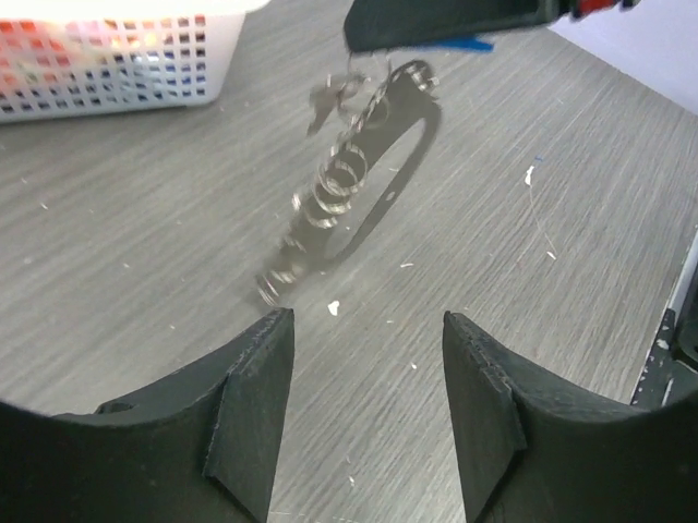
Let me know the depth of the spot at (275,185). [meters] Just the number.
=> 0.357
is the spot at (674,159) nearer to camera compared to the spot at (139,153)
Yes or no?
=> No
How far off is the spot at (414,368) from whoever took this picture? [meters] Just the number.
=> 0.292
